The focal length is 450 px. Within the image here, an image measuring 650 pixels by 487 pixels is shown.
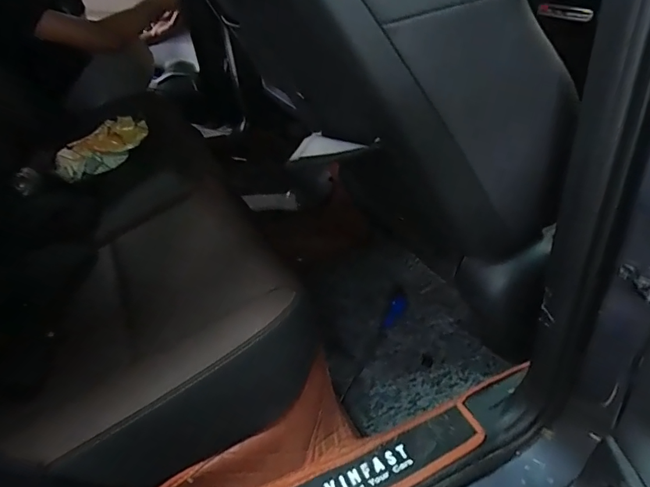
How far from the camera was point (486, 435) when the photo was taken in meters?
0.618

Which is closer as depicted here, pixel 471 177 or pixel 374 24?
pixel 374 24

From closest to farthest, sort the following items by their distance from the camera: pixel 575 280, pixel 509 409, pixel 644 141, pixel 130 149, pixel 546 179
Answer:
1. pixel 644 141
2. pixel 575 280
3. pixel 546 179
4. pixel 509 409
5. pixel 130 149

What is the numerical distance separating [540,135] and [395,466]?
0.454 meters

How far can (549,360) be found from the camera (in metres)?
0.562

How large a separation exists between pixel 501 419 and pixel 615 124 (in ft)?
1.407

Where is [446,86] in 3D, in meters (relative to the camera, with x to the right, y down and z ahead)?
(0.123, -0.159, 0.452)

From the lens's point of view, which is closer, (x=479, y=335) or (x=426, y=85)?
(x=426, y=85)

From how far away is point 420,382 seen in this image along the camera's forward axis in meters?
0.781

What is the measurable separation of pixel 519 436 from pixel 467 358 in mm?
220

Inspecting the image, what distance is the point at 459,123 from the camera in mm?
478

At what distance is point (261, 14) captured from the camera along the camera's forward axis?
1.372 m

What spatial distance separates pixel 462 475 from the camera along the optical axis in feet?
1.948

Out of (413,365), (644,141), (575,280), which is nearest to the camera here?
(644,141)

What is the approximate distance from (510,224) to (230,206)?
20.44 inches

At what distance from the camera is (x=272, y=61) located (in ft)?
4.936

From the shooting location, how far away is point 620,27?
36.5 cm

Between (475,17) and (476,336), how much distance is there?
23.98 inches

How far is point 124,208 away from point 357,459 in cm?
64.0

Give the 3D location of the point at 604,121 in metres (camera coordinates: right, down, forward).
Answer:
(0.254, -0.111, 0.405)

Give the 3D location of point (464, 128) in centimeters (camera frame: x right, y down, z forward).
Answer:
(15.1, -12.4, 48.4)

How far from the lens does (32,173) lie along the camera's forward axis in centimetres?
119.6

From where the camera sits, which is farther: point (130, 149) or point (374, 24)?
point (130, 149)
